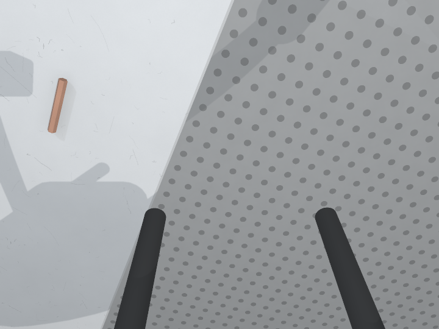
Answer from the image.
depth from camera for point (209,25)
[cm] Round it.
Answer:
26
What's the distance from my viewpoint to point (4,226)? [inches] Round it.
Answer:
14
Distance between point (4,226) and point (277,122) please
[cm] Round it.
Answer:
91
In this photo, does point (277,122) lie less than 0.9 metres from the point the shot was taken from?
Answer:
No.
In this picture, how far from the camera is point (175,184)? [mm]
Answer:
1284
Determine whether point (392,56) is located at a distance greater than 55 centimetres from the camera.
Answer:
Yes.
